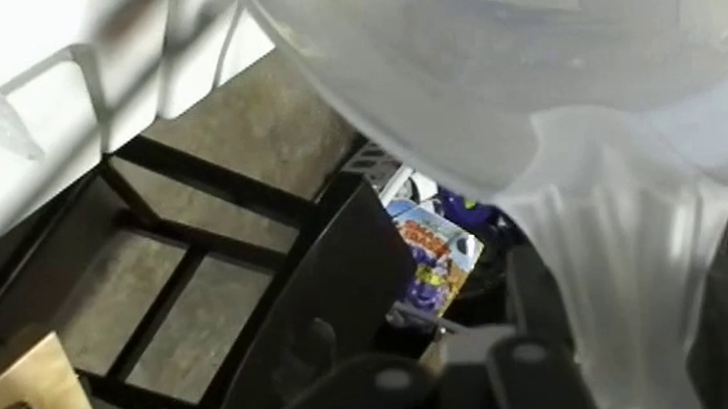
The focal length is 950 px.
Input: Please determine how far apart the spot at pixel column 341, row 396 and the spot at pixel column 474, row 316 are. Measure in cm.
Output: Roughly 197.6 cm.
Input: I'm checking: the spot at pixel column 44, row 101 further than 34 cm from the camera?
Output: Yes.
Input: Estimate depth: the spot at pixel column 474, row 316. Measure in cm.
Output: Roughly 206.4 cm.
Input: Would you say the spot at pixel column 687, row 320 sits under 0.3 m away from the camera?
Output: Yes.
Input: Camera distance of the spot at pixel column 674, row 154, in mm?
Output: Roughly 159 mm.
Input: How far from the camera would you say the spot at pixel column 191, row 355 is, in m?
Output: Roughly 1.688 m.
